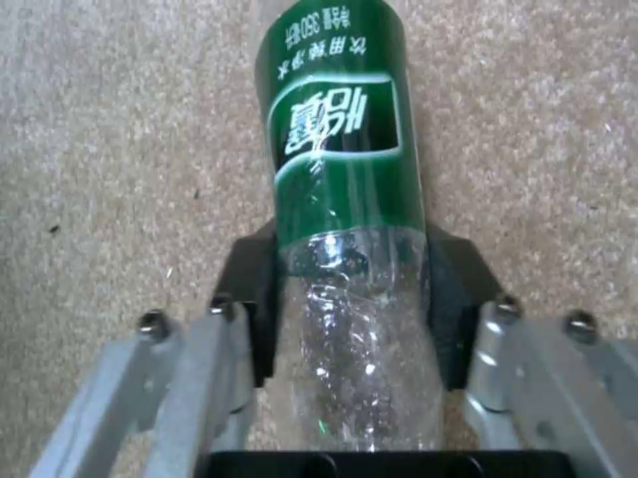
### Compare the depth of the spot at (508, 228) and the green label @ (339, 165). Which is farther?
spot at (508, 228)

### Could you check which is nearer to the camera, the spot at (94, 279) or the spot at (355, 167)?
spot at (355, 167)

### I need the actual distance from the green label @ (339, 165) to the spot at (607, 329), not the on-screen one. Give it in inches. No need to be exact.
4

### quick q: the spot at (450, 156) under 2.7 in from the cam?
nope

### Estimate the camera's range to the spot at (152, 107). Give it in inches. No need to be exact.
7

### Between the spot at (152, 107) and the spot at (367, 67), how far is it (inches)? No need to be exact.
5

